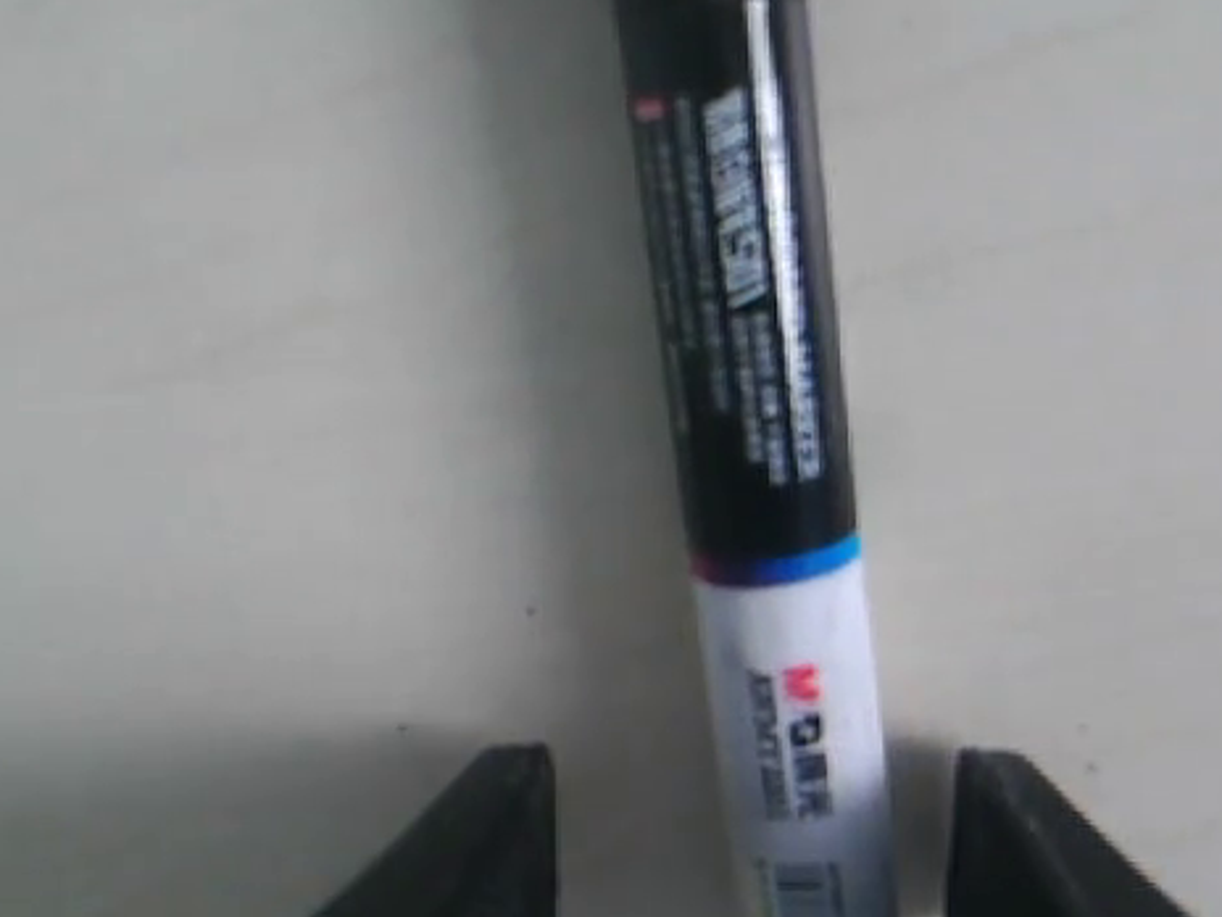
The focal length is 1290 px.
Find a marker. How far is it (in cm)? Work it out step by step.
Location: (772, 504)
Endpoints: (691, 565), (859, 548)
Apparent size = sqrt((859 - 691)^2 + (565 - 548)^2) = 169 px
True size ≈ 1.3 cm
Distance from the camera = focal length * true size / apparent size = 1290 * 1.3 / 169 = 9.9 cm
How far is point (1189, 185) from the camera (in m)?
0.106
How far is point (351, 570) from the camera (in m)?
0.121
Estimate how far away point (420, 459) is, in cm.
11.7
